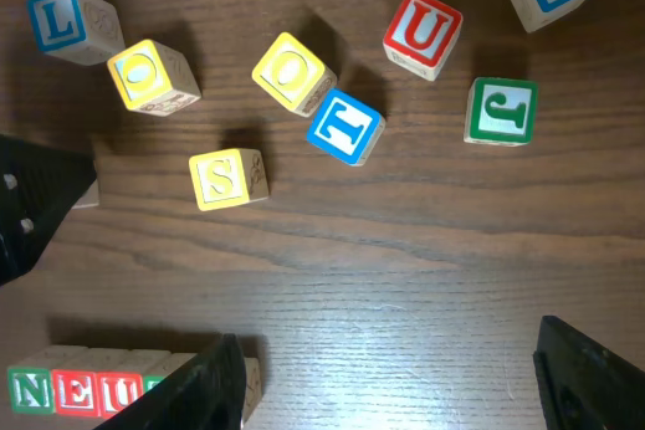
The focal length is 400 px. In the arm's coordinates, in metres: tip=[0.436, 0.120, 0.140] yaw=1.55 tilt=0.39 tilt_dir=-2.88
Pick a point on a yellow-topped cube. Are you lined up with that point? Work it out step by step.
Yellow-topped cube: pixel (228, 170)
Going straight down, the gripper lands at: (406, 257)
Gap right in the image ≈ -0.094 m
Gap up in the image ≈ 0.050 m
Image right, in the arm's axes = (cos(yaw), sin(yaw)) = (cos(1.55), sin(1.55)) = (0.021, 1.000)
Image up, in the arm's axes = (-sin(yaw), cos(yaw)) = (-1.000, 0.021)
Move = gap right × image right + gap up × image up = -0.094 × (0.021, 1.000) + 0.050 × (-1.000, 0.021) = (-0.052, -0.093) m
Target = tip + move = (0.436, 0.120) + (-0.052, -0.093) = (0.384, 0.027) m
Length of the move = √((-0.052)² + (-0.093)²) = 0.107 m
Lined up (within 0.02 m)? 0.107 ≥ 0.02, so no
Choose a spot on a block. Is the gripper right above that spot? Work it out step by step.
Block: pixel (73, 18)
Going straight down, the gripper lands at: (406, 257)
Gap right in the image ≈ -0.180 m
Gap up in the image ≈ 0.132 m
Image right, in the arm's axes = (cos(yaw), sin(yaw)) = (cos(1.55), sin(1.55)) = (0.021, 1.000)
Image up, in the arm's axes = (-sin(yaw), cos(yaw)) = (-1.000, 0.021)
Move = gap right × image right + gap up × image up = -0.180 × (0.021, 1.000) + 0.132 × (-1.000, 0.021) = (-0.136, -0.177) m
Target = tip + move = (0.436, 0.120) + (-0.136, -0.177) = (0.300, -0.057) m
Length of the move = √((-0.136)² + (-0.177)²) = 0.223 m
Lined up (within 0.02 m)? 0.223 ≥ 0.02, so no
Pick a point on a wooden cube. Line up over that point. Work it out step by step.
Wooden cube: pixel (150, 70)
Going straight down, the gripper lands at: (406, 257)
Gap right in the image ≈ -0.136 m
Gap up in the image ≈ 0.103 m
Image right, in the arm's axes = (cos(yaw), sin(yaw)) = (cos(1.55), sin(1.55)) = (0.021, 1.000)
Image up, in the arm's axes = (-sin(yaw), cos(yaw)) = (-1.000, 0.021)
Move = gap right × image right + gap up × image up = -0.136 × (0.021, 1.000) + 0.103 × (-1.000, 0.021) = (-0.106, -0.134) m
Target = tip + move = (0.436, 0.120) + (-0.106, -0.134) = (0.330, -0.014) m
Length of the move = √((-0.106)² + (-0.134)²) = 0.171 m
Already lined up (within 0.02 m)? 0.171 ≥ 0.02, so no
